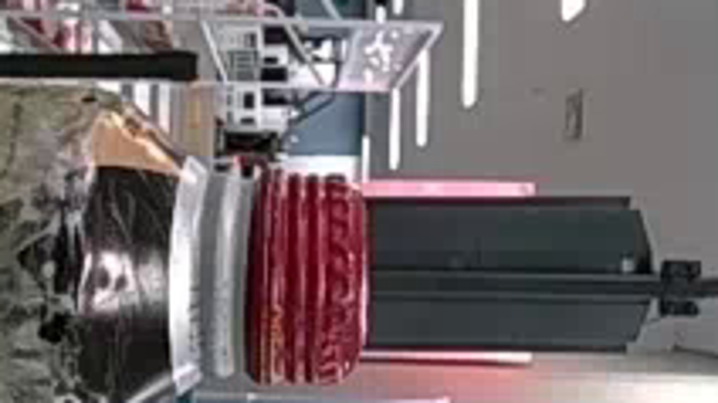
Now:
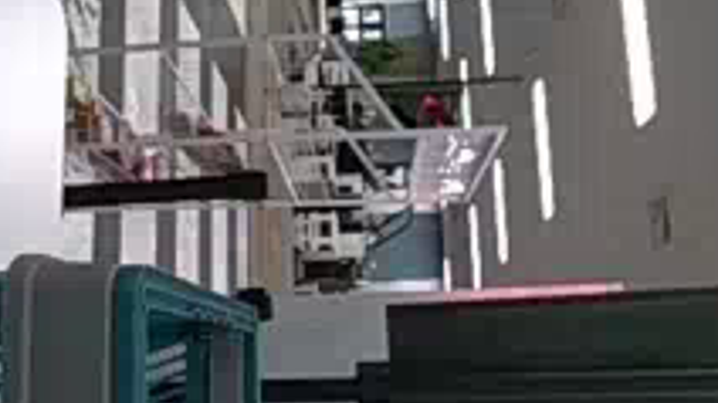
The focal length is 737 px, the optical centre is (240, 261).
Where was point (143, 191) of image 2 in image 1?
[68, 64]
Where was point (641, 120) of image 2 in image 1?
[568, 14]
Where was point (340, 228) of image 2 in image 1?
[263, 101]
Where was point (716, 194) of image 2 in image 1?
[627, 96]
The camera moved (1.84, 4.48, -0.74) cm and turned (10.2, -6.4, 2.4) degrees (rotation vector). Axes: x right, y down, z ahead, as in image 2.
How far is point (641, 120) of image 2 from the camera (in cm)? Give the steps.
Same point in image 1: (568, 14)
Lens distortion: small
With the camera's turn undone = (568, 14) rotated by (-10.2, 6.4, -2.4) degrees = (646, 128)
Shift in y = 128 - 120 = 8 px, too small to triangulate
Estimated depth: about 405.5 cm
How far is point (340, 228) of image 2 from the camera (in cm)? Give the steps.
Same point in image 1: (263, 101)
Lens distortion: small
With the camera's turn undone = (263, 101) rotated by (-10.2, 6.4, -2.4) degrees = (341, 231)
Shift in y = 231 - 228 = 3 px, too small to triangulate
Estimated depth: about 612.6 cm
